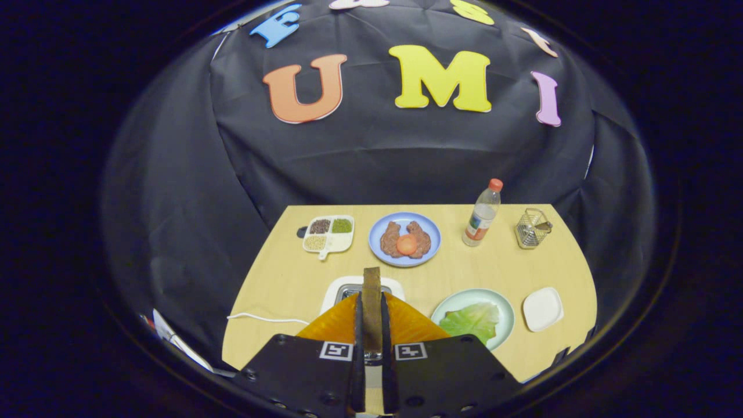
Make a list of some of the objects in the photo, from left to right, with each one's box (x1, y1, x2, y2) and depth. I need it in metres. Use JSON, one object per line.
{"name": "orange foam letter", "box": [263, 54, 347, 124], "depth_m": 0.502}
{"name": "white divided tray", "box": [302, 215, 355, 260], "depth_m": 0.524}
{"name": "blue plate", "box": [369, 212, 441, 267], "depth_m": 0.588}
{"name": "brown meat patty", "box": [380, 221, 403, 258], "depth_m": 0.517}
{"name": "tomato slice", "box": [396, 234, 417, 255], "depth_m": 0.490}
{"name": "brown meat patty", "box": [406, 221, 431, 259], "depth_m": 0.508}
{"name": "light green plate", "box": [431, 289, 515, 351], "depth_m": 0.349}
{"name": "green lettuce leaf", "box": [439, 302, 499, 344], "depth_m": 0.289}
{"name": "plastic bottle", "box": [462, 178, 503, 247], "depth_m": 0.395}

